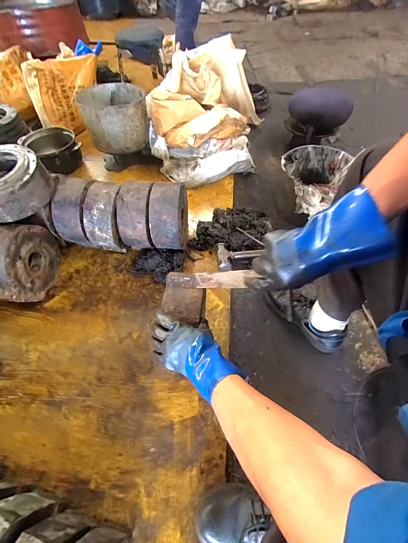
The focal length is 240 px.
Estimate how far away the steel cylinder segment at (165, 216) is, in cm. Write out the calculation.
Edges: (168, 182), (168, 249)
True size ≈ 21.7 cm
Apparent size = 249 - 182 = 67 px
Distance from the camera = focal length × true size / apparent size = 240 × 21.7 / 67 = 77.7 cm
